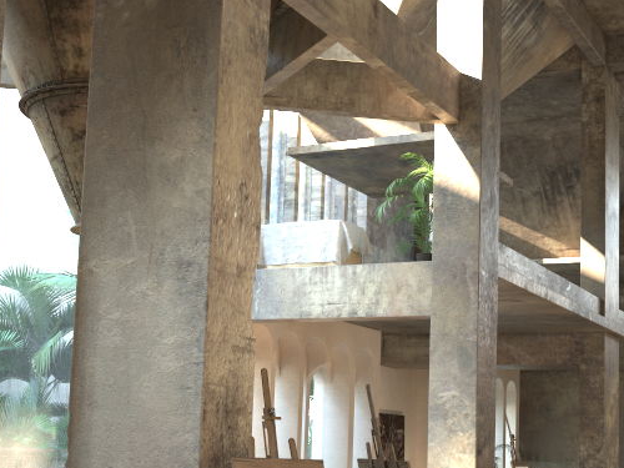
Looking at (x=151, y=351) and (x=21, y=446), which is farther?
(x=21, y=446)

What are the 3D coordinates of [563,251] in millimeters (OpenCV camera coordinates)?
(6203, 454, 27412)

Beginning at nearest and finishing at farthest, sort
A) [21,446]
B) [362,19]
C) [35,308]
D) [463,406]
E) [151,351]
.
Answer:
1. [151,351]
2. [362,19]
3. [463,406]
4. [21,446]
5. [35,308]

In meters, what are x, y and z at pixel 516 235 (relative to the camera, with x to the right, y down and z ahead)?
(5.07, 0.05, 27.60)

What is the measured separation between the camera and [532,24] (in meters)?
19.3

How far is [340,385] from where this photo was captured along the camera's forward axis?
1993 centimetres

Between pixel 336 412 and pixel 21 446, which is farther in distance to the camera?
pixel 21 446

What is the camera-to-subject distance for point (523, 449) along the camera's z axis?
96.2 feet

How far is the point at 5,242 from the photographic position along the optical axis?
182ft

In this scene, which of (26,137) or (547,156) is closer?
(547,156)

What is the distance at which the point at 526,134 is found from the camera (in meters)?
25.3

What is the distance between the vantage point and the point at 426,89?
1294 cm

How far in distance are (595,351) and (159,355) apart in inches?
560

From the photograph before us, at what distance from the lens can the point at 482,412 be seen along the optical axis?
13.3 meters

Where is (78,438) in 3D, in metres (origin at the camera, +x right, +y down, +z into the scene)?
(-1.57, 1.38, 7.24)

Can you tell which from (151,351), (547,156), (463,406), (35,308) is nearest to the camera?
(151,351)

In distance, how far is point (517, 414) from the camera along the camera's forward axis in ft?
93.6

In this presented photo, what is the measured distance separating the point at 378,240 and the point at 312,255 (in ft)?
22.2

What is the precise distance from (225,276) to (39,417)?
4524 centimetres

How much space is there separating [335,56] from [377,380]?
268 inches

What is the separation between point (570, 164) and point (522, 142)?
3.99ft

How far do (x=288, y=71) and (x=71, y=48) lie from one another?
2.79 m

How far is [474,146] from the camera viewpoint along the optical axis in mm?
13758
